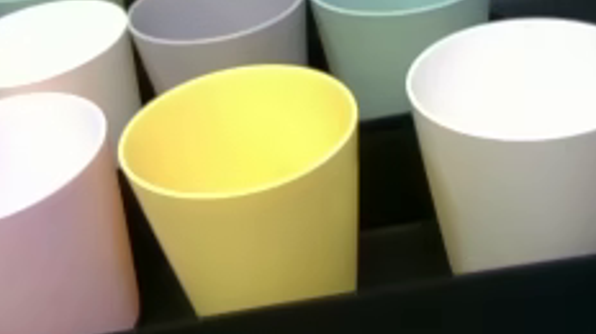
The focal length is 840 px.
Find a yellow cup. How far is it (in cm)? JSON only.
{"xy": [242, 142], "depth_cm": 29.2}
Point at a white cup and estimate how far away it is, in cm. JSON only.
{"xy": [527, 88], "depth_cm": 28.1}
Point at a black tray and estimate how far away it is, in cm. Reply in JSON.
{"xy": [425, 317], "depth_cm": 26.4}
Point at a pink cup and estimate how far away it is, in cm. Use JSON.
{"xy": [52, 253], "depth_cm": 25.6}
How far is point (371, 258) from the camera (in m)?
0.325
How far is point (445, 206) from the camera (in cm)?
26.9
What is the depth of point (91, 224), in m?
0.264
